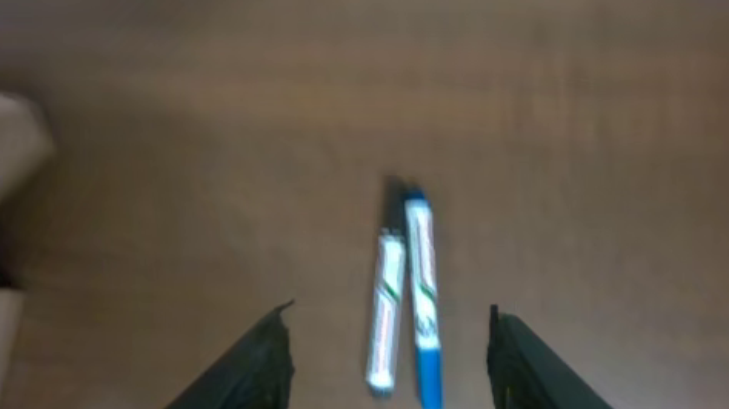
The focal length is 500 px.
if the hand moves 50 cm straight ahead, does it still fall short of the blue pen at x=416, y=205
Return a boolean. False
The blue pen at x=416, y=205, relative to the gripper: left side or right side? Right.
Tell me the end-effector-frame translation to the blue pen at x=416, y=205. Right by 1.5 cm; down by 10.2 cm; forward by 22.4 cm.
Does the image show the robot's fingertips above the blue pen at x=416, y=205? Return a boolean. False.
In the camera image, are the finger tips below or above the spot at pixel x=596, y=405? Above.
